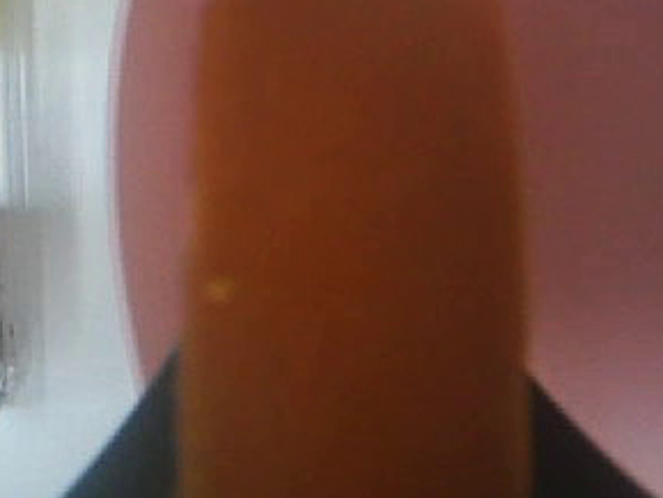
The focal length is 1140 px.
Between the spot at (237, 331) and the spot at (125, 83), the one closer to the camera is the spot at (237, 331).
Looking at the spot at (127, 214) and the spot at (90, 134), the one further back is the spot at (90, 134).
The distance from the camera to the spot at (517, 49) is 17.8 centimeters.
Seen from the camera, the spot at (599, 494) lies at a depth of 8.6 centimeters.
The spot at (636, 322) appears at a camera distance of 17.4 centimeters.
